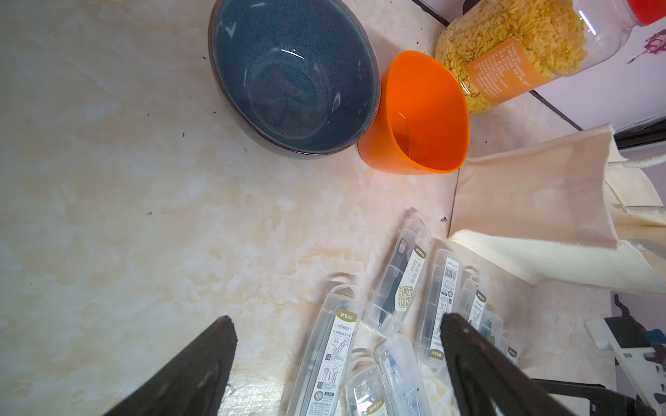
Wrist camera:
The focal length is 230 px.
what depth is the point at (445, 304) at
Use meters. 0.285 m from the camera.
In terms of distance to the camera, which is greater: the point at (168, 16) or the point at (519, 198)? The point at (519, 198) sits farther back.
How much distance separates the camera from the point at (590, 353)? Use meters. Depth: 0.477 m.
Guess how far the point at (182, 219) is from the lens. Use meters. 0.190 m.
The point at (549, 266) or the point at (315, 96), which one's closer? The point at (315, 96), I think.
